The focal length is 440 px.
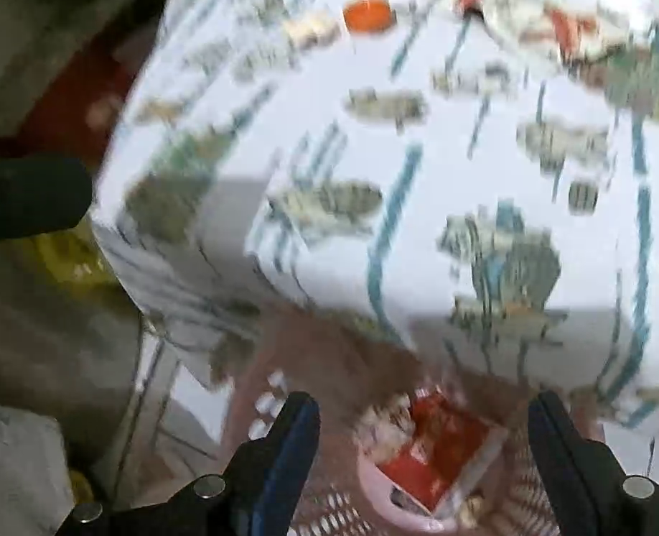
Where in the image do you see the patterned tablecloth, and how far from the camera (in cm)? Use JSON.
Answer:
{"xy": [497, 147], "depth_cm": 18.3}

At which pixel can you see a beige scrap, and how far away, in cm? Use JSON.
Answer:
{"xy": [311, 29], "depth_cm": 27.3}

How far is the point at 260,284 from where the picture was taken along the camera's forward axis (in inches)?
8.23

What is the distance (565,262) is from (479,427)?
299 mm

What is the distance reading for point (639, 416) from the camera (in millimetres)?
157

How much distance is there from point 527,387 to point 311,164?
146 mm

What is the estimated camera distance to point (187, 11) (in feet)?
1.051

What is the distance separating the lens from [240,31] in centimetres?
29.9

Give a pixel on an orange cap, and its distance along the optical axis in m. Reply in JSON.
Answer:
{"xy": [368, 14], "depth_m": 0.251}

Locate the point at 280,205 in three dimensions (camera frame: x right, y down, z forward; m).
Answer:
(-0.023, -0.029, 0.202)

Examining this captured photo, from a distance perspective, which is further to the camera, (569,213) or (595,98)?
(595,98)

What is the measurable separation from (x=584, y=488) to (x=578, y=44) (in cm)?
23.4

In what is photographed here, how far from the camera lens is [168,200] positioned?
0.228m

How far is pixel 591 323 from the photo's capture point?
0.450ft

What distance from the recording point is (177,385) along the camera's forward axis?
0.567 meters

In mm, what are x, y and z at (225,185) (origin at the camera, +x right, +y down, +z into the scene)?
(-54, -42, 219)

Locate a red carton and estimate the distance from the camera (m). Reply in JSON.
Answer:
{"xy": [447, 456], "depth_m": 0.396}

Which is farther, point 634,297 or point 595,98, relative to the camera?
point 595,98

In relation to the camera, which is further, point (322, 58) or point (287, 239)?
point (322, 58)

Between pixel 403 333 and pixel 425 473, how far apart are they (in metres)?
0.283

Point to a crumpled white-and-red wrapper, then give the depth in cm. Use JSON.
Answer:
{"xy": [555, 18], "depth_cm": 20.4}

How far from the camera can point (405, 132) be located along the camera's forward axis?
0.202 meters
